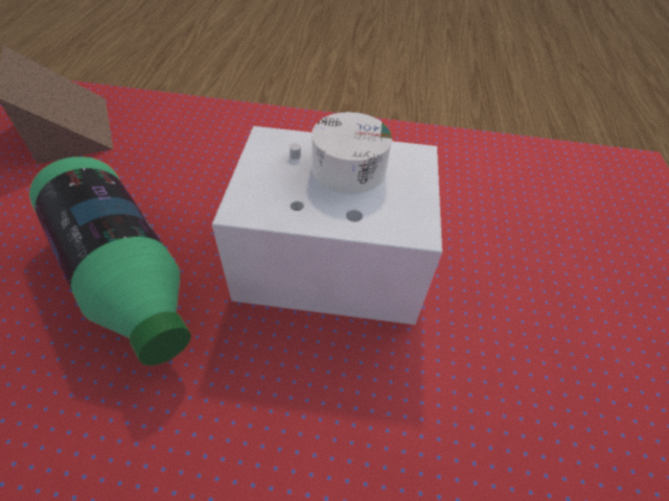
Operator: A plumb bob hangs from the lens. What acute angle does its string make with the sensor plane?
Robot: 50°.
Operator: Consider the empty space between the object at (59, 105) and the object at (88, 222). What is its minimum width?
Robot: 3 inches.
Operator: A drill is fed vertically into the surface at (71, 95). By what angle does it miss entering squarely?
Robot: 46°.
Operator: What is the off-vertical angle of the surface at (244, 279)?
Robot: 0°.
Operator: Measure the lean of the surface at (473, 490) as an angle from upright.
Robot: 90°.
